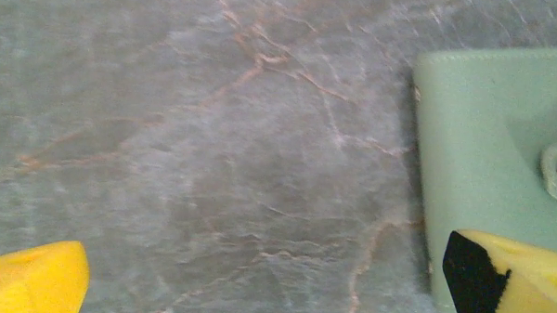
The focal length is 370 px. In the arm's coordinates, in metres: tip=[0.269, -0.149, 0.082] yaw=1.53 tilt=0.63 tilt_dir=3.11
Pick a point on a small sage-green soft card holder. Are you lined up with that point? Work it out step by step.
Small sage-green soft card holder: at (490, 104)
Where the gripper would land, going straight down: (268, 220)
Error right in the picture: about 0.104 m
Error up in the picture: about 0.050 m
Picture right, in the arm's axes = (cos(yaw), sin(yaw)) = (cos(1.53), sin(1.53)) = (0.041, 0.999)
Picture up, in the arm's axes = (-sin(yaw), cos(yaw)) = (-0.999, 0.041)
Move = error right * picture right + error up * picture up = 0.104 * (0.041, 0.999) + 0.050 * (-0.999, 0.041) = (-0.046, 0.106) m
Target = tip + move = (0.269, -0.149) + (-0.046, 0.106) = (0.223, -0.043) m
Distance to move = sqrt((-0.046)^2 + 0.106^2) = 0.116 m
Lined up (within 0.02 m)? 0.116 >= 0.02, so no
